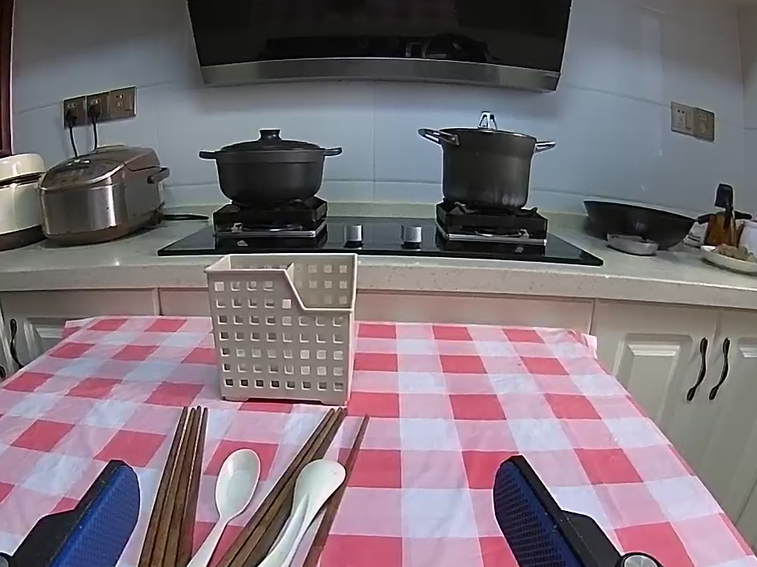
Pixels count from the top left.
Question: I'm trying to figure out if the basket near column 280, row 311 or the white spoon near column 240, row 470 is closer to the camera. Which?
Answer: The white spoon

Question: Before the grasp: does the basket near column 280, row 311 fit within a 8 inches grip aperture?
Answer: Yes

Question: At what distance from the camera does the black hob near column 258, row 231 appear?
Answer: 37.9 inches

